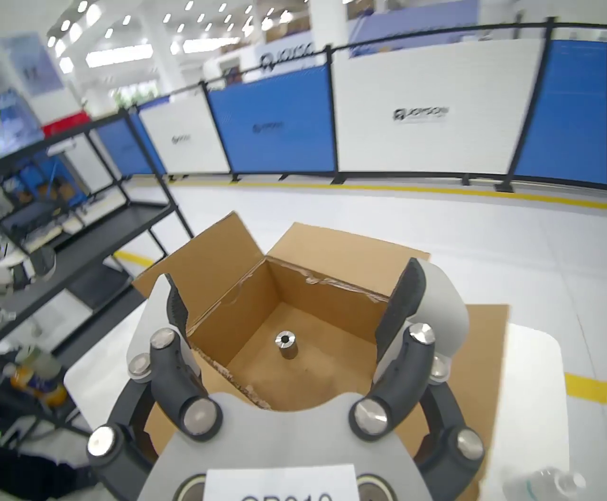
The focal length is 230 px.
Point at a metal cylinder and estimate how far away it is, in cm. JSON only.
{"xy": [285, 341], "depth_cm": 47.8}
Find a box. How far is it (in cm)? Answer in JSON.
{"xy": [323, 284], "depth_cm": 43.4}
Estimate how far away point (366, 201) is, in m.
2.067
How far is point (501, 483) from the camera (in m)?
0.279
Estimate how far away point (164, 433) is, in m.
0.272
